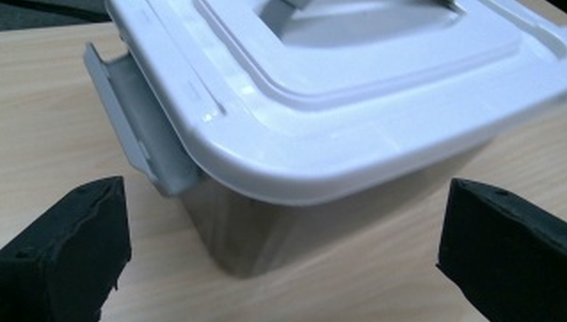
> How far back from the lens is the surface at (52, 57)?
Maybe 0.33 meters.
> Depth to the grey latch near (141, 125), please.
I'd say 0.16 meters.
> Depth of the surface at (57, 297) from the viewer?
Roughly 0.06 meters from the viewpoint.
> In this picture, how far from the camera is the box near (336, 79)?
Somewhere near 0.16 meters.
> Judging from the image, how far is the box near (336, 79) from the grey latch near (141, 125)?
It's about 0.09 meters.
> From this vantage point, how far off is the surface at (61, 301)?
The camera is 0.06 meters from the surface at (61, 301).
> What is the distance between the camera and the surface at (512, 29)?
Looks like 0.22 meters.
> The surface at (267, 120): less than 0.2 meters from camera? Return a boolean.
True
